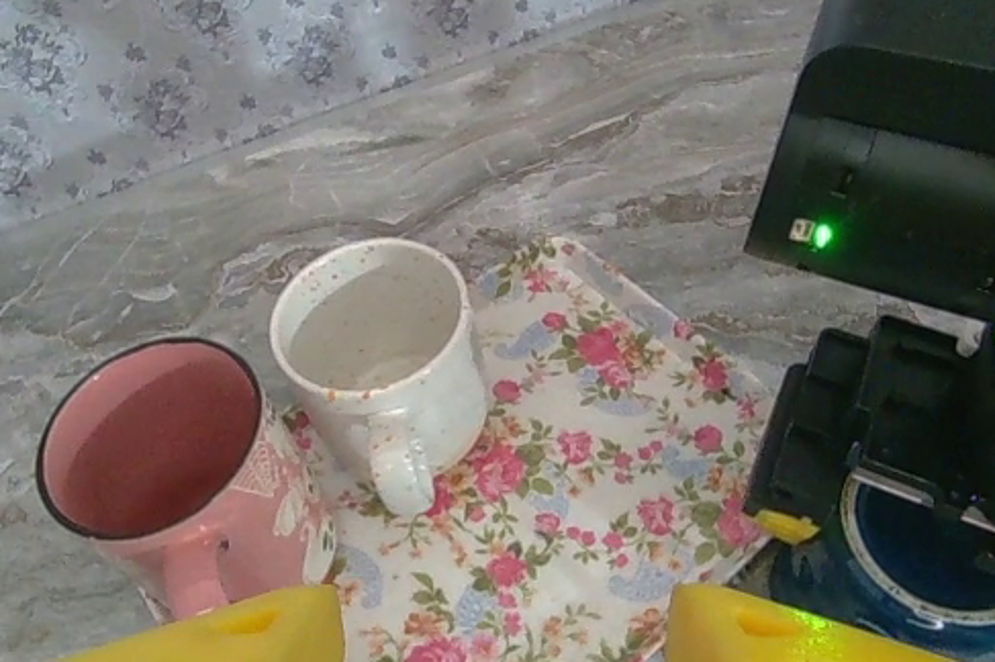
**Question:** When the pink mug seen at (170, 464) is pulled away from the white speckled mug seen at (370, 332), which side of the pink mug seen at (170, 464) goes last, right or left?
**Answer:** right

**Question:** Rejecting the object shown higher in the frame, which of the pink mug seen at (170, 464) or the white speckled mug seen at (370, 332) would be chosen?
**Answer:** the pink mug

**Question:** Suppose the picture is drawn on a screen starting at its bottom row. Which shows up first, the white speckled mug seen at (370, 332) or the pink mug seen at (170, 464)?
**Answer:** the pink mug

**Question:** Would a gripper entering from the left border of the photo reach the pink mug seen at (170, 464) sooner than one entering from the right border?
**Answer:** yes

